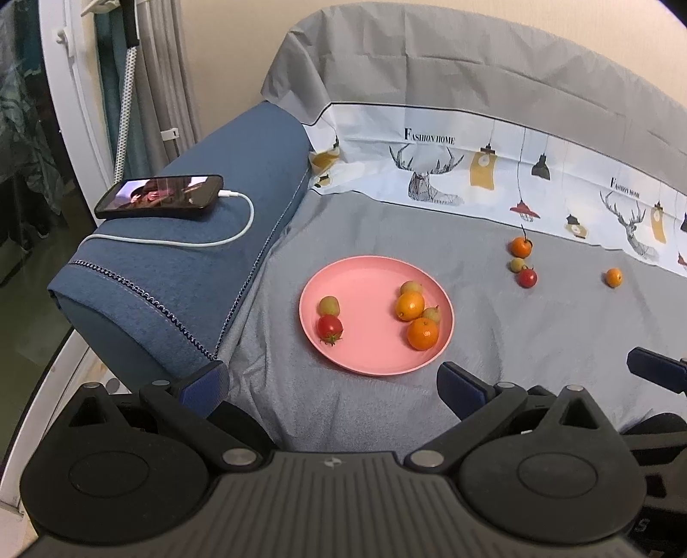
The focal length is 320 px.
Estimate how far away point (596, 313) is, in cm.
41.5
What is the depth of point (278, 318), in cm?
39.5
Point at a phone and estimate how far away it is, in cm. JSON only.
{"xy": [163, 196], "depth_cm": 32.2}
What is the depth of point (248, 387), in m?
0.33
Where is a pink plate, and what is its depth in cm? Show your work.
Location: (373, 345)
Opposite edges: (299, 315), (453, 315)
Size in the image = 453 − 299 = 154 px
True size ≈ 19.8 cm
Depth = focal length × true size ÷ size in the image = 320 × 19.8 ÷ 154 = 41.1 cm
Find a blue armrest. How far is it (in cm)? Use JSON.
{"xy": [156, 310], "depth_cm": 25.4}
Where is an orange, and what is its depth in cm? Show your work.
Location: (423, 332)
Opposite edges: (422, 317), (422, 350)
Size in the image = 350 − 317 = 33 px
True size ≈ 3.9 cm
Depth = focal length × true size ÷ size in the image = 320 × 3.9 ÷ 33 = 37.8 cm
